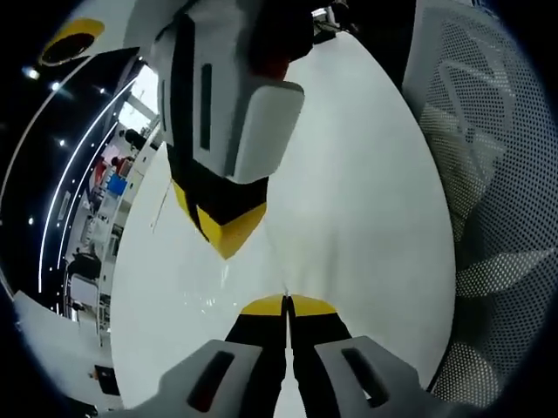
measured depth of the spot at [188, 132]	2.6 inches.
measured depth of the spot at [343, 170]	7.6 inches.
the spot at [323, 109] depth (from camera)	10.1 inches.
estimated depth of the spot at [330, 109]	9.8 inches.
